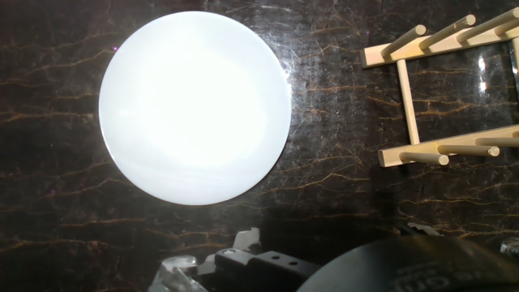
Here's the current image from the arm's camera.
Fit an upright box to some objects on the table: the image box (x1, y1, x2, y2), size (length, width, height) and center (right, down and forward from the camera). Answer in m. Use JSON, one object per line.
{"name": "white plate", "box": [99, 11, 291, 205], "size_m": [0.199, 0.197, 0.031], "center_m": [-0.068, -0.039, 0.409]}

